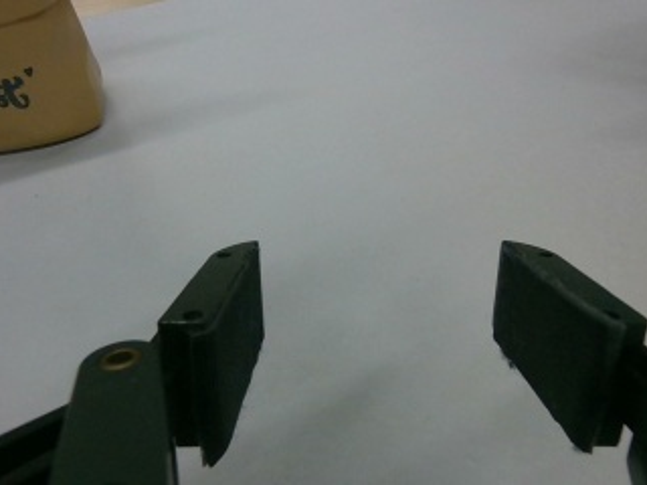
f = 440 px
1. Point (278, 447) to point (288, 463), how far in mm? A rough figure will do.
5mm
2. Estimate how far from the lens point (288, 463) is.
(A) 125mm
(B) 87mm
A
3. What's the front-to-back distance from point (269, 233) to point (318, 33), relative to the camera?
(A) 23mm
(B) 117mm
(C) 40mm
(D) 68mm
B
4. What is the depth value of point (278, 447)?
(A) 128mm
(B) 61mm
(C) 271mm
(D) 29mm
A
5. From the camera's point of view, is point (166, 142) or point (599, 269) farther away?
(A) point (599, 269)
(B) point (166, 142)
B
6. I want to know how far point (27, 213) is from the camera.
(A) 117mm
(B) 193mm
B
